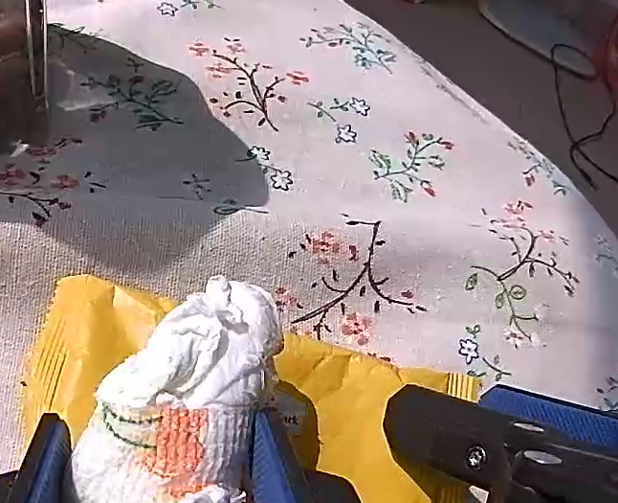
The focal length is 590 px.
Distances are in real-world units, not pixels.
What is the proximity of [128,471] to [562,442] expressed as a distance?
0.083 meters

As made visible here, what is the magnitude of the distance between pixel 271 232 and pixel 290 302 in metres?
0.023

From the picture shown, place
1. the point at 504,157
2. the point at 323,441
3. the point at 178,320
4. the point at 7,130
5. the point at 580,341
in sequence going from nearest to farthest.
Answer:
the point at 178,320, the point at 323,441, the point at 7,130, the point at 580,341, the point at 504,157

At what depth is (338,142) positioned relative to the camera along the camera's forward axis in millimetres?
245

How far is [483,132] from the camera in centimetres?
28.4

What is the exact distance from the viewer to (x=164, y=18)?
256 millimetres

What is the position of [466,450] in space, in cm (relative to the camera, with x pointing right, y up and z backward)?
(3.7, -4.3, -12.4)

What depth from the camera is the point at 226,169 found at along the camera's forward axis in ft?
0.698

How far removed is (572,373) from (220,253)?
14.4 centimetres

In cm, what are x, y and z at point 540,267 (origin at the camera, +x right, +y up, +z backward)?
(9.7, -0.5, -23.1)

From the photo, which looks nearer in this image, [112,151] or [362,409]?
[362,409]

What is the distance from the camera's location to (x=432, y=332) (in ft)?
0.653

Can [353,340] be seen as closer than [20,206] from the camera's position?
No

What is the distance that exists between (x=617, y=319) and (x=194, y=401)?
0.208m

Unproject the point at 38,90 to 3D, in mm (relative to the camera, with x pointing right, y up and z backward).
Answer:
(-94, 59, -190)

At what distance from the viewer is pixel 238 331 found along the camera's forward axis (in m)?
0.115

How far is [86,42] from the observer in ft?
0.766

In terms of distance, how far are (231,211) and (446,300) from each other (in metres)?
0.083

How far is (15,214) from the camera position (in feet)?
0.509

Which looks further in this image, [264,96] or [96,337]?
[264,96]

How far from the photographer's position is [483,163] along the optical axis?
27.1 centimetres

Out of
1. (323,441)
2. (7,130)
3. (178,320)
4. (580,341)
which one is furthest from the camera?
(580,341)

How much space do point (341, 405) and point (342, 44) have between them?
0.645ft
